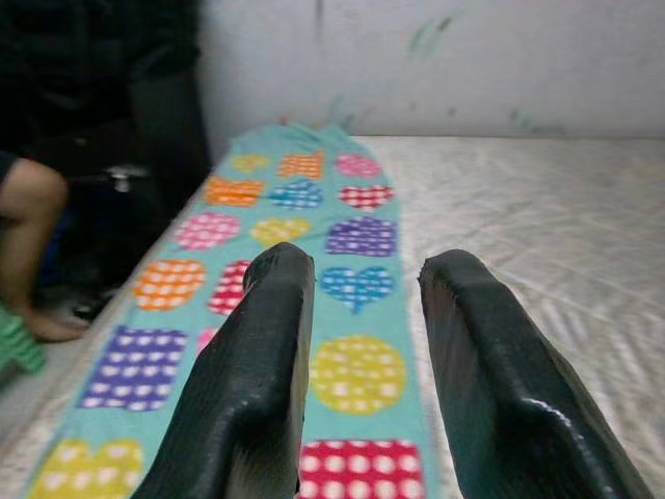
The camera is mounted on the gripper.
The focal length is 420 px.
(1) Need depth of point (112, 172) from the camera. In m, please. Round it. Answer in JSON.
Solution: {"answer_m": 1.10}
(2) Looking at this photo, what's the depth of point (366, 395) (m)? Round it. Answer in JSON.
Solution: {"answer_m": 0.53}
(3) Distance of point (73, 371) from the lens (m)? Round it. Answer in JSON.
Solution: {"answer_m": 0.58}
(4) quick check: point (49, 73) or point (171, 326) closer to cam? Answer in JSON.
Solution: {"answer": "point (171, 326)"}
